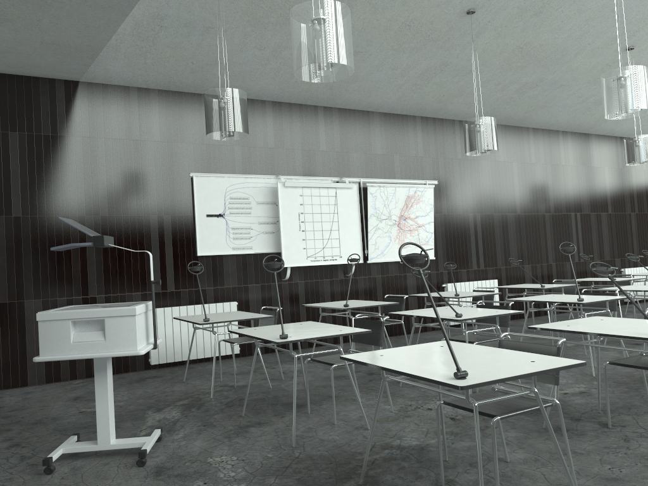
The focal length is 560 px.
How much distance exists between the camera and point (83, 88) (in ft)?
20.4

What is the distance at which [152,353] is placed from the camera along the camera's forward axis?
6.30m

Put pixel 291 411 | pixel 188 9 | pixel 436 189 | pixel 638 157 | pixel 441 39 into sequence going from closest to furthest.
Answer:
pixel 291 411, pixel 188 9, pixel 441 39, pixel 638 157, pixel 436 189

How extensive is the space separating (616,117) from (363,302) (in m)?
3.07

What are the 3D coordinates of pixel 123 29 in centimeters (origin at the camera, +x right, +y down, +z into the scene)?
(-200, -213, 561)

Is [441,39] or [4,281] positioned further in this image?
[441,39]

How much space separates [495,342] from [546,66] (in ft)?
12.9

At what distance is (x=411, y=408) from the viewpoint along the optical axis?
4210mm

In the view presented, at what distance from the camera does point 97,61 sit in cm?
597

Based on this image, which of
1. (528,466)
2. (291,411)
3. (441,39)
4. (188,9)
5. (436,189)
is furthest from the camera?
(436,189)

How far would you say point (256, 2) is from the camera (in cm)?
562

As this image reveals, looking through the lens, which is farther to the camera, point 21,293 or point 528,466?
point 21,293

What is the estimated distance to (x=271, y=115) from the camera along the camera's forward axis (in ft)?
24.0

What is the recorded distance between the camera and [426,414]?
13.2 feet

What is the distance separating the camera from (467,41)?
693 cm

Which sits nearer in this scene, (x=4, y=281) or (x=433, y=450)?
(x=433, y=450)

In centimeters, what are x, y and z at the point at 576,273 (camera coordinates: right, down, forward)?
(450, 55, 1001)

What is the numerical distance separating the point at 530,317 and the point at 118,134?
6.99 m

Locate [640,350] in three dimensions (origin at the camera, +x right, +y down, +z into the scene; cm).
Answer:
(175, 60, 310)

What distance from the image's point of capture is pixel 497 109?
28.9ft

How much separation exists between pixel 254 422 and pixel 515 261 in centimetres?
466

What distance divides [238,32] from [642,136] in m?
5.48

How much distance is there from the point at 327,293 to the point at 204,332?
69.1 inches
